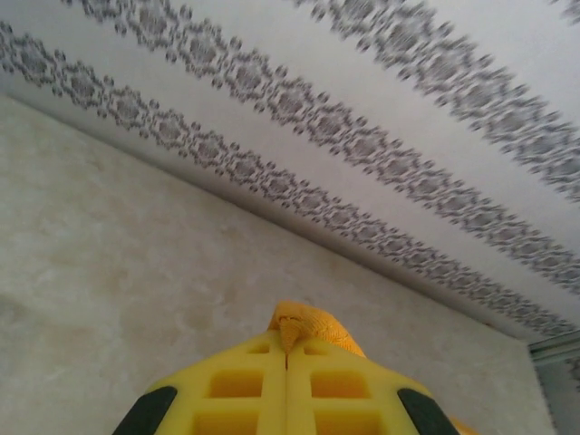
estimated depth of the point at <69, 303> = 15.2 in
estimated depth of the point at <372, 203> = 22.1 in
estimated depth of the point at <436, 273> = 26.6 in
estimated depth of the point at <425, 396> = 2.5 in
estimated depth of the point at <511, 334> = 31.6 in
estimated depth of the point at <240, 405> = 2.4 in
